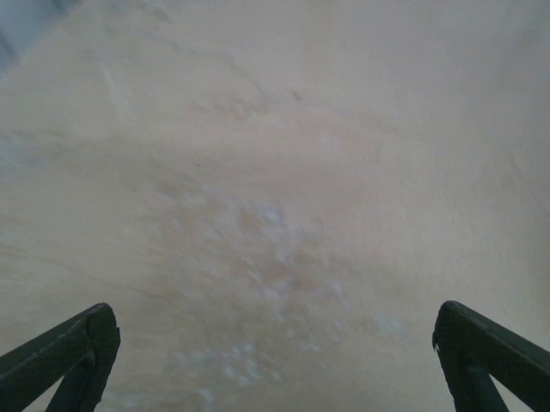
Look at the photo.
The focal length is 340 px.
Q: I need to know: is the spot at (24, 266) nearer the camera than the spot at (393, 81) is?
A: Yes
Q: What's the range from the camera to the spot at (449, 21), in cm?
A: 33
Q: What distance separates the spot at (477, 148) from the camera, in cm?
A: 22
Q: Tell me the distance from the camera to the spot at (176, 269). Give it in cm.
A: 16
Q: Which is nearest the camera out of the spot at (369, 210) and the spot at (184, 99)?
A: spot at (369, 210)
